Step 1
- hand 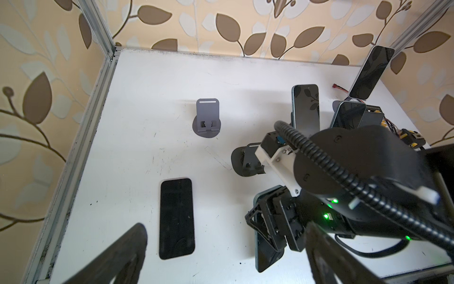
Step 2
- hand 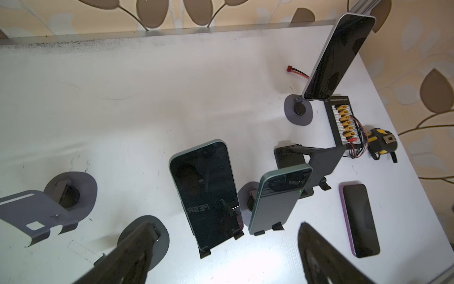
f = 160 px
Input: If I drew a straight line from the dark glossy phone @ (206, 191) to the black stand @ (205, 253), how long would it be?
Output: 9.4 centimeters
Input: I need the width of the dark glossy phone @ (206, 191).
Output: 7.1 centimeters
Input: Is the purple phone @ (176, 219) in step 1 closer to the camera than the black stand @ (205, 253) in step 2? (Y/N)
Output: N
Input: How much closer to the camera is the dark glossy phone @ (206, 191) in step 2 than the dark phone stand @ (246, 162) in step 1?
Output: 17.2 centimeters
